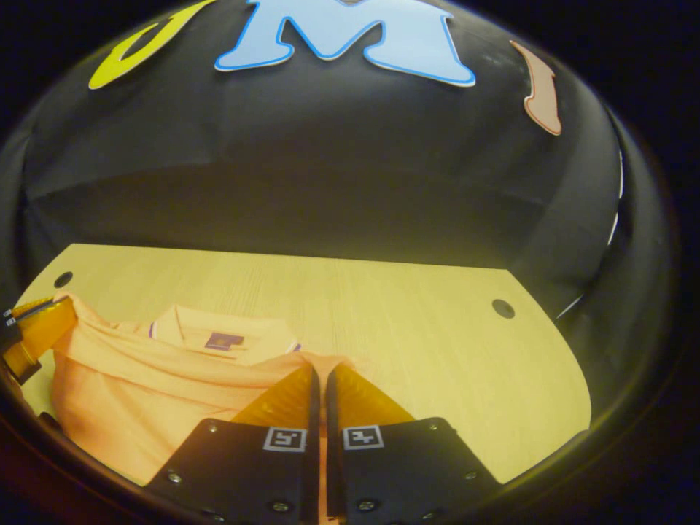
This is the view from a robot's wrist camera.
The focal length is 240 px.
Q: How far back from the lens is the spot at (472,334)? In millimetres, please. Just the number.
A: 290
Q: From where the camera sits, does the orange polo shirt at (145,386) lie nearer than the spot at (449,257)? Write 1 for yes and 0 for no.
A: 1
Q: Where along the depth axis is the spot at (488,409), counting from the camera? In millimetres, please. Just the number.
A: 181
Q: What's the distance to the wooden table at (407,320) from the camera position? In millimetres, please. Just the number.
A: 299
